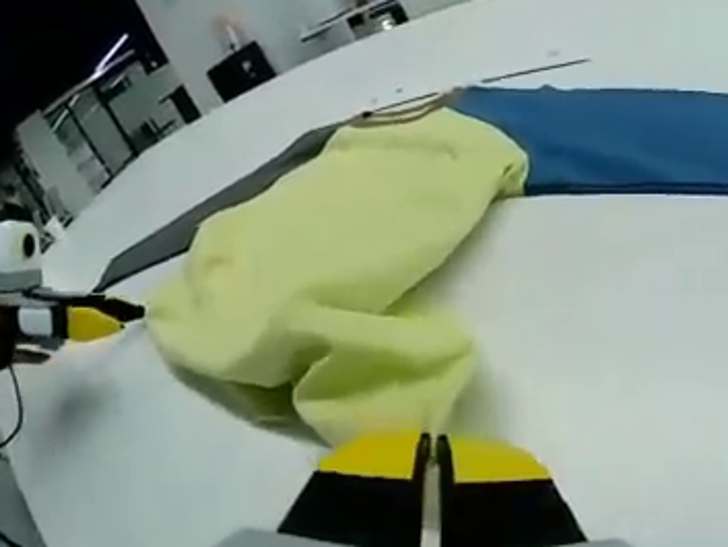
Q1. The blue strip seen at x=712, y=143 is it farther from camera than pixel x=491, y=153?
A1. No.

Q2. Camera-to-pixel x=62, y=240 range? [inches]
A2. 48.2 inches.

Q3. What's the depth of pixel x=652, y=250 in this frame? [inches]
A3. 6.7 inches.

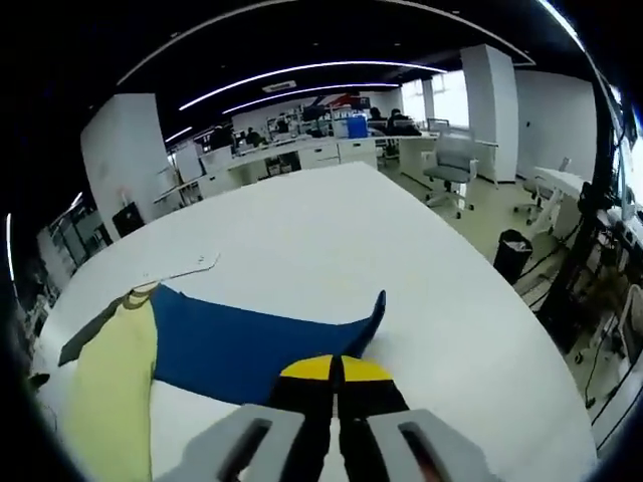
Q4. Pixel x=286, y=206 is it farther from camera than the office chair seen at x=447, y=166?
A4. No.

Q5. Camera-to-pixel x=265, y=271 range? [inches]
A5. 12.3 inches.

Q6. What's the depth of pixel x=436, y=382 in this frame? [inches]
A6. 5.8 inches.

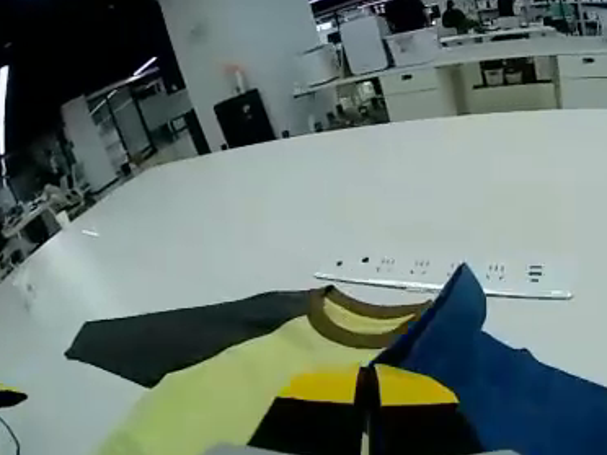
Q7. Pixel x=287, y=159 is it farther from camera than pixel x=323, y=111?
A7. No.

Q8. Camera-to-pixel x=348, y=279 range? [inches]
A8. 15.3 inches.

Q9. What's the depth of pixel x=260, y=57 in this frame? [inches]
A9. 101.5 inches.

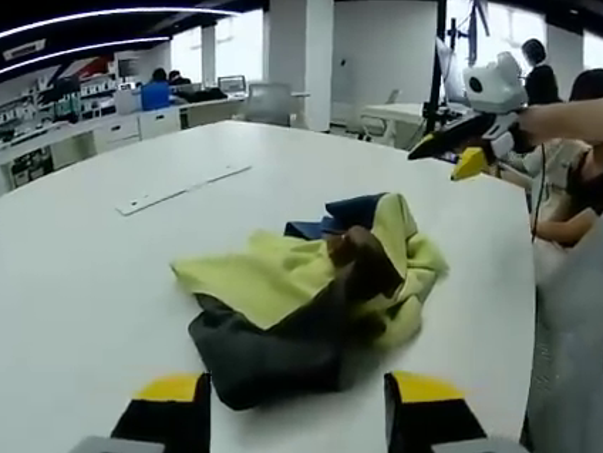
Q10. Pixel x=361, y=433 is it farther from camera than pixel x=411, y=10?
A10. No.

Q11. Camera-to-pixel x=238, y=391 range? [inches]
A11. 6.1 inches.

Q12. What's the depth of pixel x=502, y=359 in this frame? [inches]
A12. 8.1 inches.

